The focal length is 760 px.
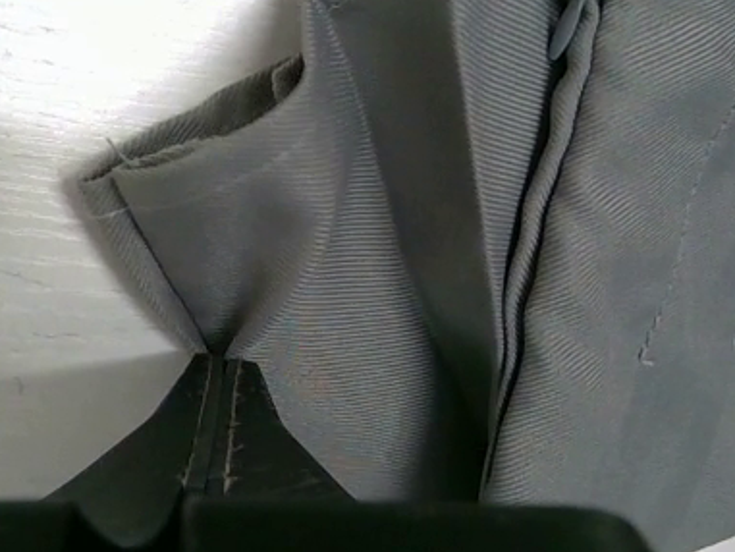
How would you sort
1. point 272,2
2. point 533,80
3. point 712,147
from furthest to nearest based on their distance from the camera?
point 712,147, point 533,80, point 272,2

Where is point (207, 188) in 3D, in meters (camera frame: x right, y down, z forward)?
(-0.028, -0.015, 0.128)

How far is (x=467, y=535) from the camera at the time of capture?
0.034 meters

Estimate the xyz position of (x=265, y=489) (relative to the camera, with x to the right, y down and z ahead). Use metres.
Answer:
(-0.011, 0.023, 0.082)

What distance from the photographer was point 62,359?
13.3 centimetres

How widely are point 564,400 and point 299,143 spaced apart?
3.22 inches

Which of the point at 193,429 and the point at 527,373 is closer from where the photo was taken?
the point at 193,429

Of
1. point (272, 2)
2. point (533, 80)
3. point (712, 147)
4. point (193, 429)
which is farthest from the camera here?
point (712, 147)

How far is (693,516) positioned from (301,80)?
16.6 centimetres

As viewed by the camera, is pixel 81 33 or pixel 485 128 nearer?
pixel 81 33

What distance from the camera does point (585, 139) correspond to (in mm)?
163

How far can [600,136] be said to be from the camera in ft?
0.538

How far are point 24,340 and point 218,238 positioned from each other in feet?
0.129

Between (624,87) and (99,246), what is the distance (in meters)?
0.110

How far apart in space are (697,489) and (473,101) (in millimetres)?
134

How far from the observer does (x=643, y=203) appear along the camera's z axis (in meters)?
0.174

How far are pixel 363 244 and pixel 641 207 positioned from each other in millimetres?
64

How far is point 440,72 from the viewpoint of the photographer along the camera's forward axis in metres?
0.139

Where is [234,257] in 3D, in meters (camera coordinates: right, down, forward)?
(-0.024, -0.003, 0.136)

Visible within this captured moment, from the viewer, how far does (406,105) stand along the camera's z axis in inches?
5.62

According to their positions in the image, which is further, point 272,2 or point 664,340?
point 664,340

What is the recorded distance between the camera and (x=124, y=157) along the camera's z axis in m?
0.126

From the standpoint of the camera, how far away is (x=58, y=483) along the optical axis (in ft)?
0.458
